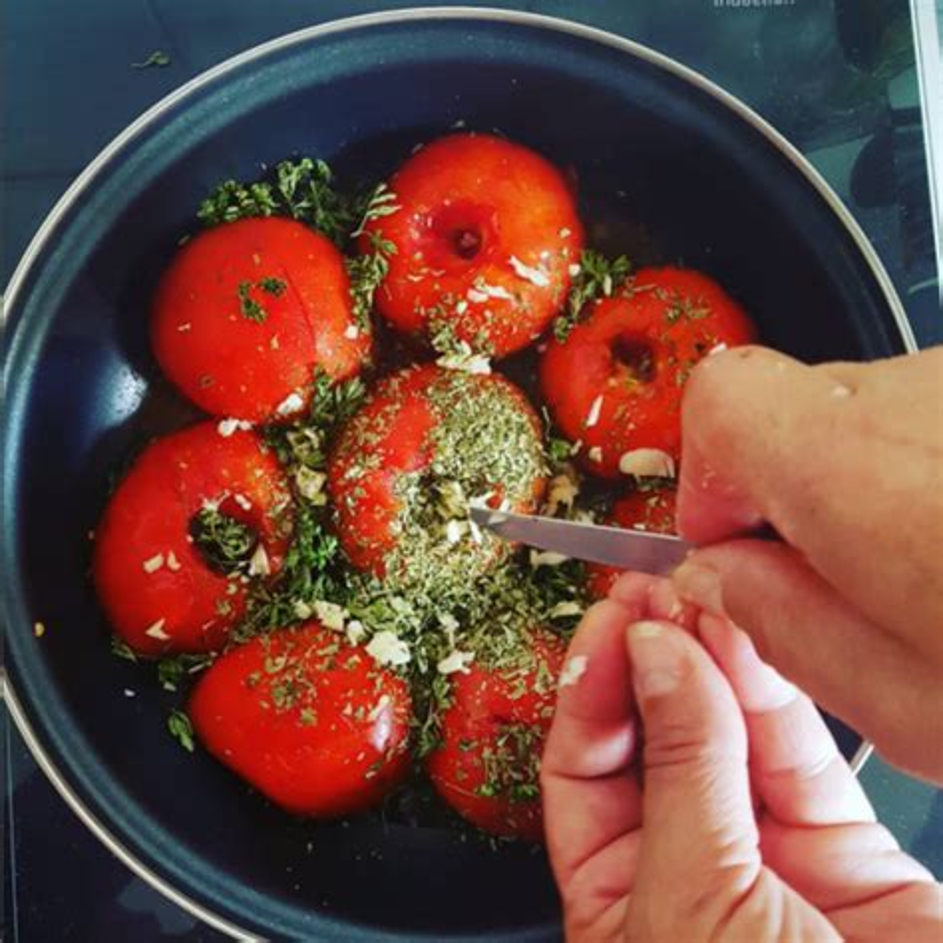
Operator: Less than 100 cm between the lens and the red tomato at pixel (166, 548)?
Robot: yes
Operator: distance camera the point at (721, 307)
Reply in plain English.
Robot: The z-distance from the camera to the point at (721, 307) is 52.0 cm.
Operator: Estimate depth: the point at (665, 140). Reply in plain English.
Robot: The camera is separated from the point at (665, 140) by 51.2 cm.
Operator: distance camera the point at (818, 227)
Reply in plain English.
Robot: Seen from the camera, the point at (818, 227) lies at a depth of 50.5 cm.
Operator: Camera-to-point at (709, 148) range? Reply in plain English.
Robot: In this image, the depth of the point at (709, 148) is roughly 50.8 cm.
